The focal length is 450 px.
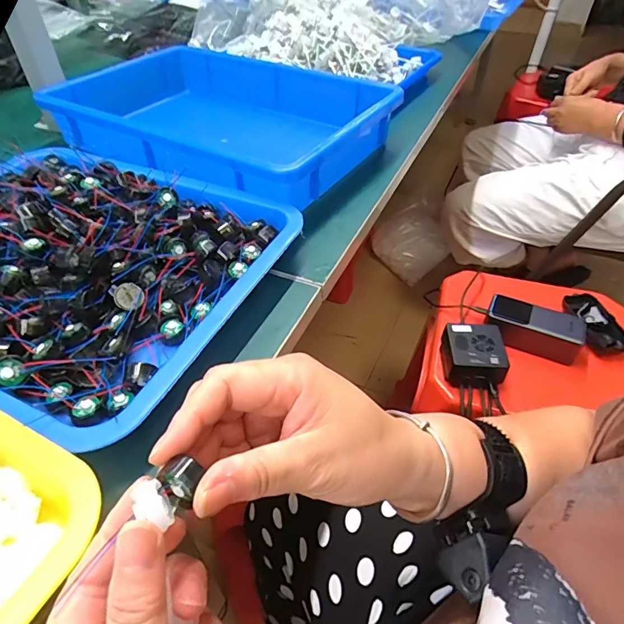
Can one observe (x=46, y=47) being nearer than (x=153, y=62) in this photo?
Yes

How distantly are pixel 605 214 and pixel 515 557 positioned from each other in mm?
876

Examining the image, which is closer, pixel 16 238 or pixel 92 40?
pixel 16 238

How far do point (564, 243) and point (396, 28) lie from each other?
56.1 cm

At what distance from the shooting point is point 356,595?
1.315 feet

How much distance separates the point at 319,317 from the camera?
1.346 m

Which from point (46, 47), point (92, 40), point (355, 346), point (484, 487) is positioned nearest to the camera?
point (484, 487)

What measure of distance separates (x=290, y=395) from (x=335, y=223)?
0.862 ft

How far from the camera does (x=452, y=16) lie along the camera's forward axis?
32.79 inches

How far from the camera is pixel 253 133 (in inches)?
23.34

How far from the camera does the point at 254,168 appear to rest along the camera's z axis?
398 mm

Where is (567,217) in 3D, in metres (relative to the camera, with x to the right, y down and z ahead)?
(0.528, -0.195, 0.927)

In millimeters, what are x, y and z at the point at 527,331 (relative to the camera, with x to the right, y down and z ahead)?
(306, 28, 636)

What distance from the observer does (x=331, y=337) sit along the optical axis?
4.341 feet

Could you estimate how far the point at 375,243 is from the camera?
5.084 feet

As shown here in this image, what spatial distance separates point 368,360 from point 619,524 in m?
1.079

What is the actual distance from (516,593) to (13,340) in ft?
1.030

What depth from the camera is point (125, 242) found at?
1.134ft

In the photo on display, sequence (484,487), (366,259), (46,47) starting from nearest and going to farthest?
(484,487), (46,47), (366,259)

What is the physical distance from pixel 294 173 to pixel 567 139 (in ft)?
3.101

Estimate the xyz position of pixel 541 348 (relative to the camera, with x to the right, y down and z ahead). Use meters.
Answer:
(0.329, 0.053, 0.642)

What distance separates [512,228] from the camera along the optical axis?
0.974 meters
